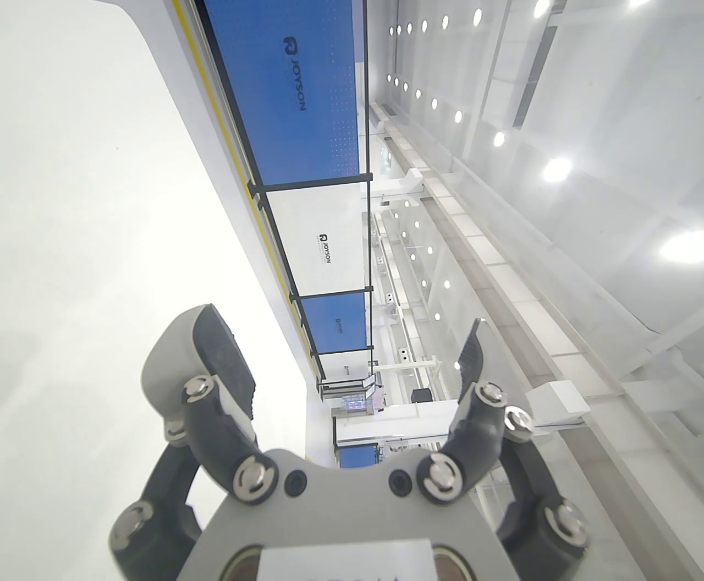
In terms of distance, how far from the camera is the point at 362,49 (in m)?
1.687

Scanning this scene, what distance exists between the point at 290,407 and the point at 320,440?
11.654 feet

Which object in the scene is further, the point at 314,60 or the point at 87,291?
the point at 314,60

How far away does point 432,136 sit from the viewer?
6544 mm

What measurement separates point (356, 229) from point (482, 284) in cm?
391.4

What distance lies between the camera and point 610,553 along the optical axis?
9.159ft

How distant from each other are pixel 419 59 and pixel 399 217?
3943 millimetres

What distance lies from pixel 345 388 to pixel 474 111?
6.106 m

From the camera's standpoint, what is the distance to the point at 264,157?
2.161 meters

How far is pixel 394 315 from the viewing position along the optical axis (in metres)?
6.656

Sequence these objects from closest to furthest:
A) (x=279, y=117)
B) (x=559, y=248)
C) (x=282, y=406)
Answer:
(x=282, y=406), (x=279, y=117), (x=559, y=248)

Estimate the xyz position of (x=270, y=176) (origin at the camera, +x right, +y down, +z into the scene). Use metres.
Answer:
(-0.721, -1.208, 2.285)

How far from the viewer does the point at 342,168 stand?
2.233m

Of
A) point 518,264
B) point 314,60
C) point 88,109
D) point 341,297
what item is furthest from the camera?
point 518,264

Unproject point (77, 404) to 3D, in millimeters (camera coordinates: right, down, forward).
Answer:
(-206, 74, 183)

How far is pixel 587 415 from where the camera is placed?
3.397 metres

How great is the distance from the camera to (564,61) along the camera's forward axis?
10.888 feet

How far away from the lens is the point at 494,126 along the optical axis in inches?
183.16

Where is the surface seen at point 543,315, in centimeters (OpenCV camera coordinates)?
(336.6, 14.5, 423.7)

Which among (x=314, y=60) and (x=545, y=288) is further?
(x=545, y=288)

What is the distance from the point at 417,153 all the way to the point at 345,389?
687.9 centimetres

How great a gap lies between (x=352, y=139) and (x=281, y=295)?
175.8 centimetres
